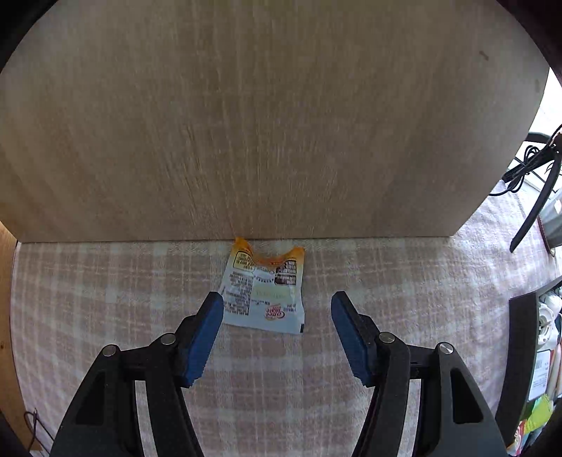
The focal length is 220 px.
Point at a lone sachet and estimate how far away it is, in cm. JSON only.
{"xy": [265, 292], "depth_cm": 13.7}
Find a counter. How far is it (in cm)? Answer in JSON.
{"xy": [105, 281], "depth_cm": 13.0}
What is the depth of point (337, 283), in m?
0.141
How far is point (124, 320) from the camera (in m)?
0.121
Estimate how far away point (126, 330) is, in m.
0.119
